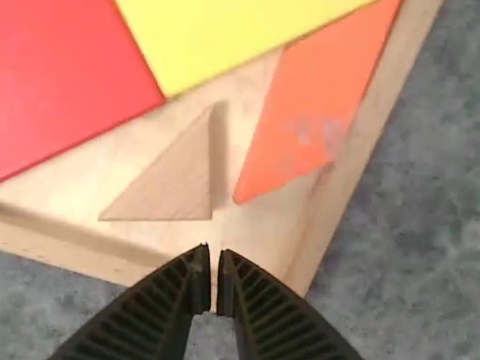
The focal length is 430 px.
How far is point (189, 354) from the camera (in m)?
0.155
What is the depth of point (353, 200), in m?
0.142
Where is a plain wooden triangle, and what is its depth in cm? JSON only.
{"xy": [172, 178], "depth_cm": 13.0}
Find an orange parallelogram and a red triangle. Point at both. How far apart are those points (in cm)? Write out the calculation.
Orange parallelogram: at (314, 97), depth ≈ 12.5 cm
Red triangle: at (55, 70), depth ≈ 11.6 cm
Offset across the image ≈ 7.2 cm
Depth offset = 12.5 - 11.6 = 0.9 cm
Straight-line distance = √(offset across the image² + depth offset²) = √(7.2² + 0.9²) = 7.3 cm
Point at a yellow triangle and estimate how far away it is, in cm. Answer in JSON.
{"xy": [225, 13], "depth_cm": 11.5}
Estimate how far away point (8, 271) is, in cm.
14.3
